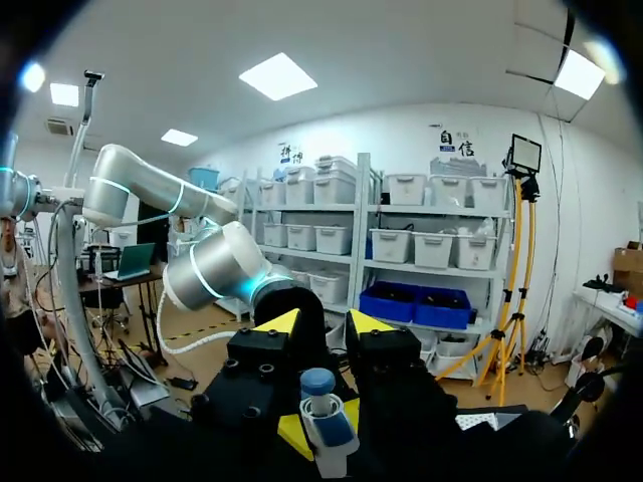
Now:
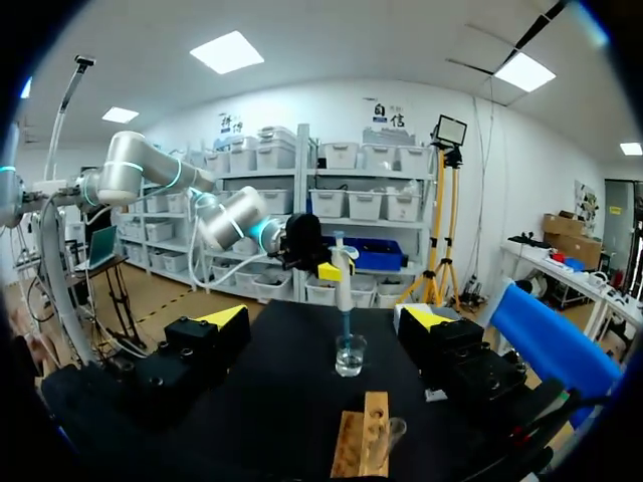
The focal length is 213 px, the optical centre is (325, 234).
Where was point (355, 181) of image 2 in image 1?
[422, 220]
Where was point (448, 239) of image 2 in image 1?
[523, 290]
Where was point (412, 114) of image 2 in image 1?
[480, 141]
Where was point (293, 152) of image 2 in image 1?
[354, 184]
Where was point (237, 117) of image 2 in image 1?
[297, 147]
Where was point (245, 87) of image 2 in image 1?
[304, 116]
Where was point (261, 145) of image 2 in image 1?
[319, 176]
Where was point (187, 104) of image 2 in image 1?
[247, 133]
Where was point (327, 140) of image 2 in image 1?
[390, 171]
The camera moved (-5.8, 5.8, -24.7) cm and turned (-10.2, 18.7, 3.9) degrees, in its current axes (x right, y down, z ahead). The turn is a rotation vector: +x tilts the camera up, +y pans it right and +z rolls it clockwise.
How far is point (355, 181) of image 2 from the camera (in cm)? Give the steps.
In image 1: (422, 220)
Lens distortion: too large to triangulate
Depth by eye ~ 213.5 cm
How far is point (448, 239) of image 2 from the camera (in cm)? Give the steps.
In image 1: (523, 290)
Lens distortion: too large to triangulate
Depth by eye ~ 173.5 cm
